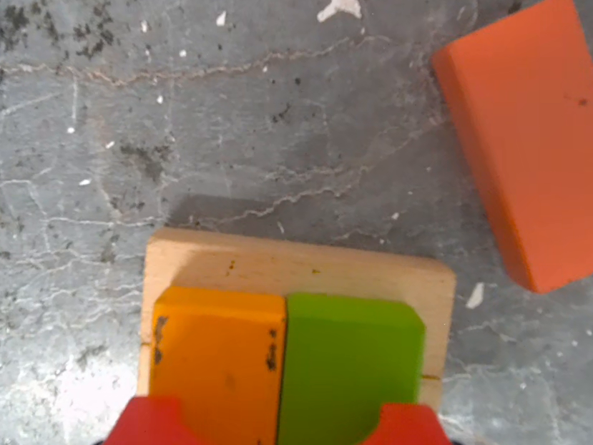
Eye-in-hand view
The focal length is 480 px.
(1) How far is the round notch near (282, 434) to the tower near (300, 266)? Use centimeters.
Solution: Somewhere around 3.5 cm.
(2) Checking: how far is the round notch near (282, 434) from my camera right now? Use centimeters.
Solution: 10.6 cm, roughly.
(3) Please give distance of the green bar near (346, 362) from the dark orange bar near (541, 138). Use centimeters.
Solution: About 6.6 cm apart.
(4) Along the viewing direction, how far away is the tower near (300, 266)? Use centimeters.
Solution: Somewhere near 11.7 cm.
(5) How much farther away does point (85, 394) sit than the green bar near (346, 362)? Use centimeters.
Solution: Roughly 3.1 cm.
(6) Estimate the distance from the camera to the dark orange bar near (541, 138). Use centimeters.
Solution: The camera is 11.3 cm from the dark orange bar near (541, 138).
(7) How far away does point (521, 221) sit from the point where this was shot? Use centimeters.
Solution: 11.6 cm from the camera.
